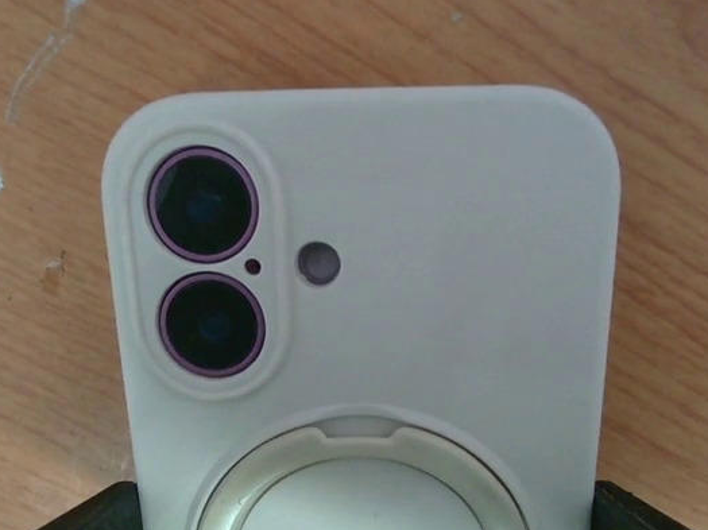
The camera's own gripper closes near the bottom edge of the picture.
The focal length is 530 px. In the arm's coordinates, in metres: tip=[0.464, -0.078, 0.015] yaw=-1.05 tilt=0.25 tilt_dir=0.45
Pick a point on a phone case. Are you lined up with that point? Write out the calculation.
Phone case: at (380, 482)
Spot straight below the gripper: (361, 514)
Offset right in the picture ≈ 0.003 m
Offset up in the picture ≈ 0.010 m
Picture right, in the arm's axes = (cos(yaw), sin(yaw)) = (cos(-1.05), sin(-1.05)) = (0.498, -0.867)
Picture up, in the arm's axes = (-sin(yaw), cos(yaw)) = (0.867, 0.498)
Move = offset right · picture right + offset up · picture up = 0.003 · (0.498, -0.867) + 0.010 · (0.867, 0.498) = (0.010, 0.002) m
Target = tip + move = (0.464, -0.078) + (0.010, 0.002) = (0.474, -0.076) m
Distance to move = √(0.010² + 0.002²) = 0.010 m
Lined up (within 0.02 m)? 0.010 < 0.02, so yes
